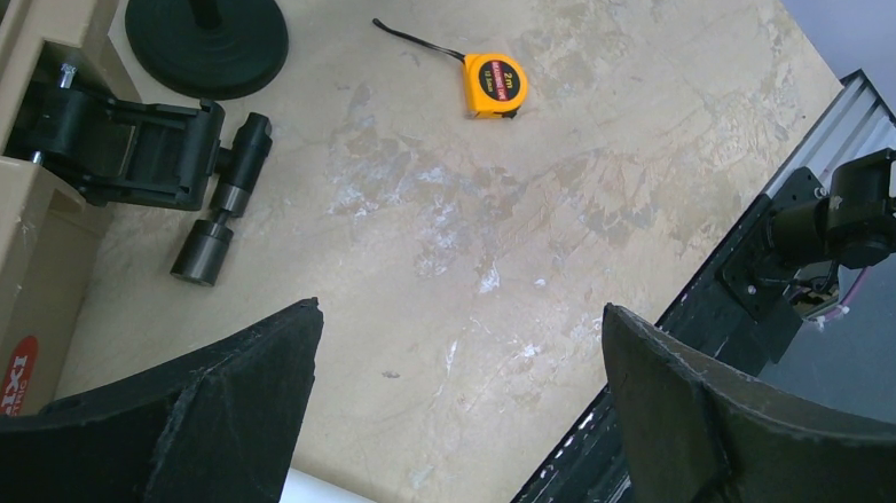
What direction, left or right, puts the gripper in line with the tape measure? right
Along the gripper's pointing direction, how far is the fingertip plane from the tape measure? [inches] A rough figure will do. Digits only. 12
